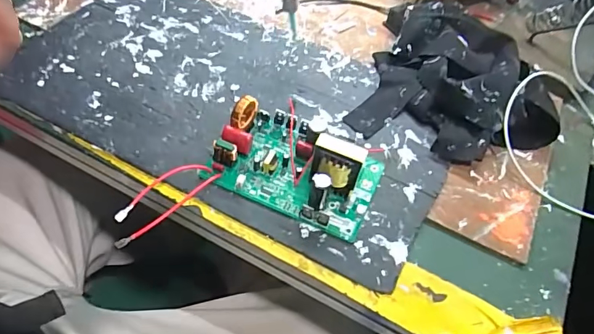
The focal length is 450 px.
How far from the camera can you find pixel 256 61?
1.658 feet

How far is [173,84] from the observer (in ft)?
1.560

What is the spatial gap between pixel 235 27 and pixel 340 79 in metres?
0.146

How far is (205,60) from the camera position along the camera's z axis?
0.500m

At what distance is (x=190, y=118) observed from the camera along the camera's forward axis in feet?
1.472

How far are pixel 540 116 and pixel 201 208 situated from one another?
34.7 centimetres

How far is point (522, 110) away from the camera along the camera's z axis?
1.491 feet

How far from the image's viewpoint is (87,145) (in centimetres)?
42.3

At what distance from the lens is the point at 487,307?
362mm

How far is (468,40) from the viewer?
491mm

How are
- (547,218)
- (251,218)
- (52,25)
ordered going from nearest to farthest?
(251,218)
(547,218)
(52,25)

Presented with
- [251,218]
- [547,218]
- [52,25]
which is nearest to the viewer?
[251,218]

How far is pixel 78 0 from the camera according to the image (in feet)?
1.822

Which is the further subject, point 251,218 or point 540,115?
point 540,115

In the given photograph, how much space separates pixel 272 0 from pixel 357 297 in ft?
1.288

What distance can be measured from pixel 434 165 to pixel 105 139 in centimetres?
31.8

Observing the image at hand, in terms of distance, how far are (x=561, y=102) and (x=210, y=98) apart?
16.00 inches

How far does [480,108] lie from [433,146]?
61mm

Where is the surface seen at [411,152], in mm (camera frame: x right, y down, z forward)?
(114, -15, 446)

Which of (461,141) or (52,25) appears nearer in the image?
(461,141)

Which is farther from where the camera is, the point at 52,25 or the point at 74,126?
the point at 52,25

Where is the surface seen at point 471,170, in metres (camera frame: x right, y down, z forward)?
(0.172, 0.004, 0.444)

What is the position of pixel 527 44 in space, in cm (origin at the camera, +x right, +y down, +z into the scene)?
(28.1, -15.0, 55.0)
